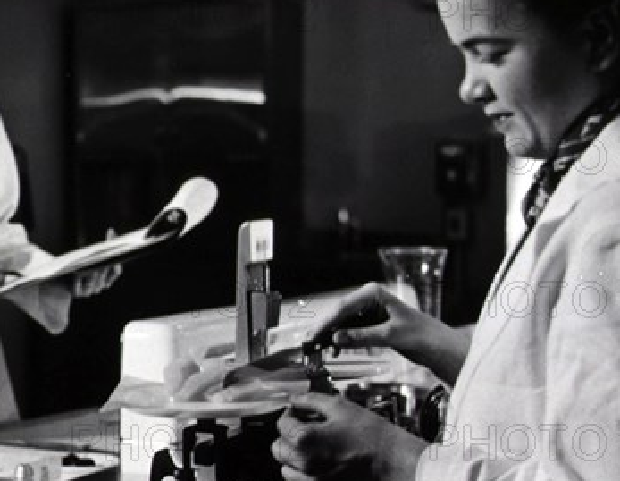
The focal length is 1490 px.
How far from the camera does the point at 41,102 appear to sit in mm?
3874

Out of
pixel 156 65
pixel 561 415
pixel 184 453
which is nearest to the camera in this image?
pixel 561 415

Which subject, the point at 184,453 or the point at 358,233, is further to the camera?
the point at 358,233

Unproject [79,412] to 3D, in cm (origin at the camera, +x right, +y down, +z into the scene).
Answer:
(-56, 42, 362)

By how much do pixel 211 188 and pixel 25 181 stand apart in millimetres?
1620

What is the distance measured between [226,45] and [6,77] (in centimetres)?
172

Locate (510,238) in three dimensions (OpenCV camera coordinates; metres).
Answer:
(0.74, -0.01, 5.56)

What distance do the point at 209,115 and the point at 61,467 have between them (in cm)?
257

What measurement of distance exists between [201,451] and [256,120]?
3687 mm

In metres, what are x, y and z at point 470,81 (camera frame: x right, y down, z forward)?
(0.17, -0.17, 1.62)

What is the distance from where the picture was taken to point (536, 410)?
1.50 m

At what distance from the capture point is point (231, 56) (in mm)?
5238

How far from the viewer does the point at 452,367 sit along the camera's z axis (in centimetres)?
196

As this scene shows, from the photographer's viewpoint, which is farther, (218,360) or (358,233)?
(358,233)

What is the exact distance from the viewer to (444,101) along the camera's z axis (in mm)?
5802

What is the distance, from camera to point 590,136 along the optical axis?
5.16 ft

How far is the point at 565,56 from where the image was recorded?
157 centimetres

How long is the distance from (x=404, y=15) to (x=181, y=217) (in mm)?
3141

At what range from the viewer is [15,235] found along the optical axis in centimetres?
334

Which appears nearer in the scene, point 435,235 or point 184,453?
point 184,453

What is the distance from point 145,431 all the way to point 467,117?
3311 millimetres

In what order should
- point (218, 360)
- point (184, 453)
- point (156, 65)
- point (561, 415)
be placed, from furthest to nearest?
point (156, 65), point (218, 360), point (184, 453), point (561, 415)

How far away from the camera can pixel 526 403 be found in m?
1.50
